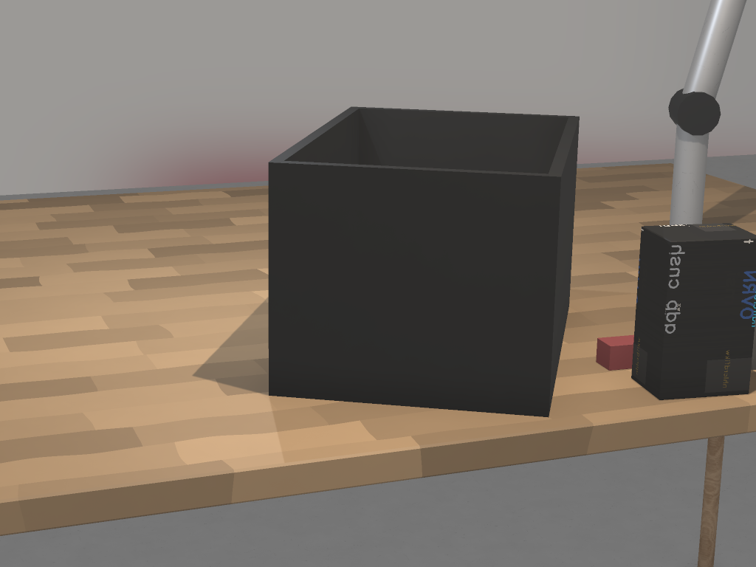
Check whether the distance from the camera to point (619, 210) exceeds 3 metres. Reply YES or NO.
NO
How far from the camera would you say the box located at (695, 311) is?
approx. 1.32 metres
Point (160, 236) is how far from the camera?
approx. 1.95 metres
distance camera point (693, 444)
approx. 3.15 metres
